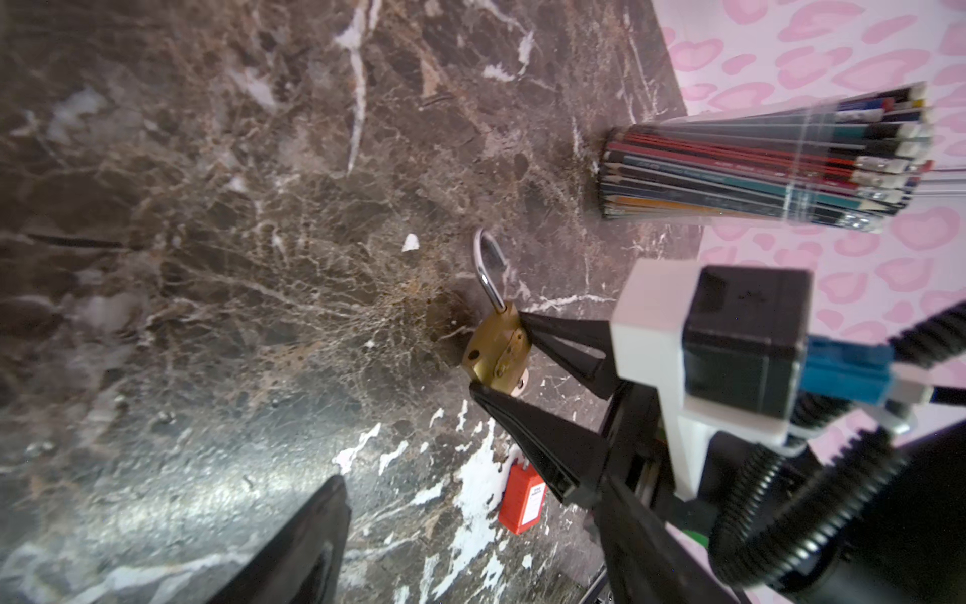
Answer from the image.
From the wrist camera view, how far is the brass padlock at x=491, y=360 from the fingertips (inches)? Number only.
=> 4.0
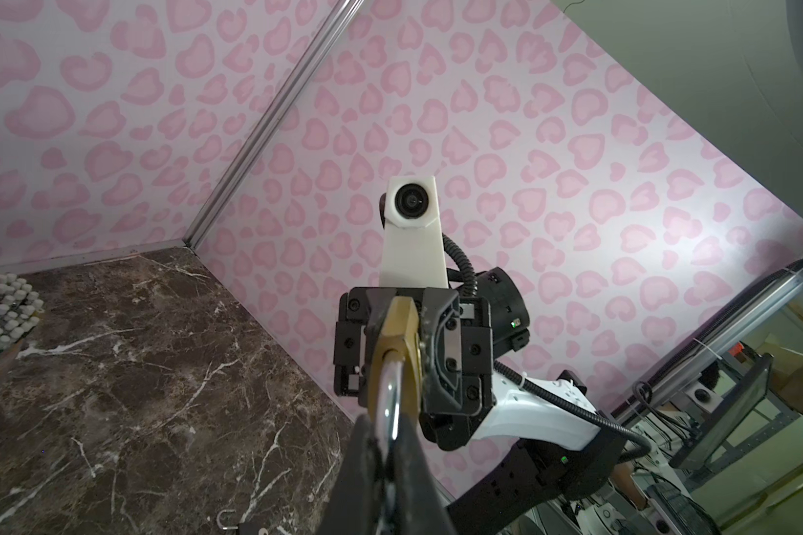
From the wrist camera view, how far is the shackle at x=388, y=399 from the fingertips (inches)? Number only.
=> 0.5
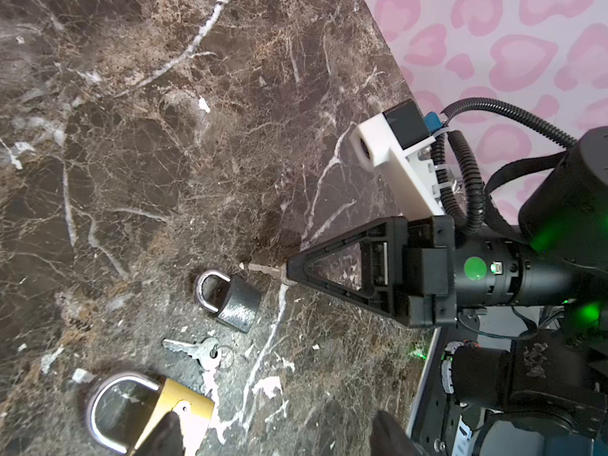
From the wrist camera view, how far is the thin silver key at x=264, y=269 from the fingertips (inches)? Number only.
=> 7.3
